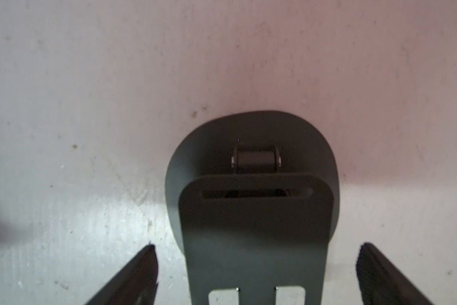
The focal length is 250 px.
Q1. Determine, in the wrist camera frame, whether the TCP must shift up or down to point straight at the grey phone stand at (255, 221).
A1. up

